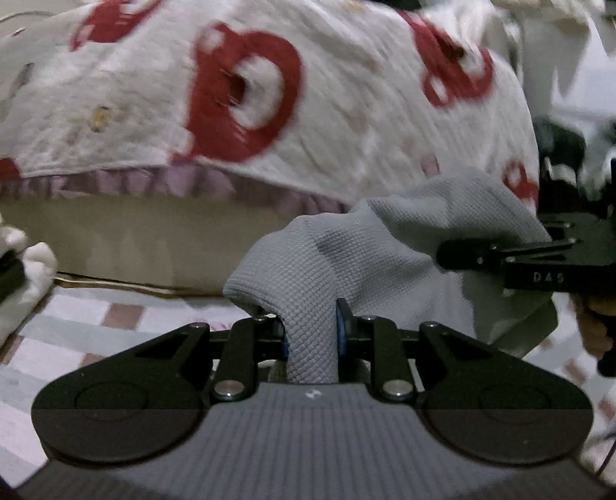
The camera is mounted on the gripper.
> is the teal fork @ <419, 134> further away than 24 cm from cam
I don't see a teal fork.
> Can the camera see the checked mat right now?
Yes
